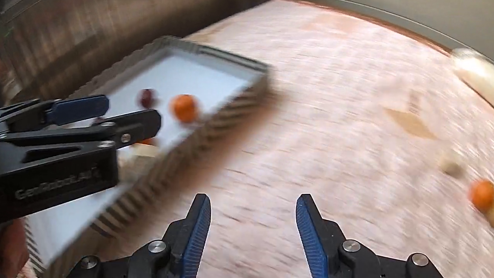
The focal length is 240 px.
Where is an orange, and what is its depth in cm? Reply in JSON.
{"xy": [184, 109], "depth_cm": 25.2}
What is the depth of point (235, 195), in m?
0.197
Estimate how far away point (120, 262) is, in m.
0.068
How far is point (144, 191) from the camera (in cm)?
19.2
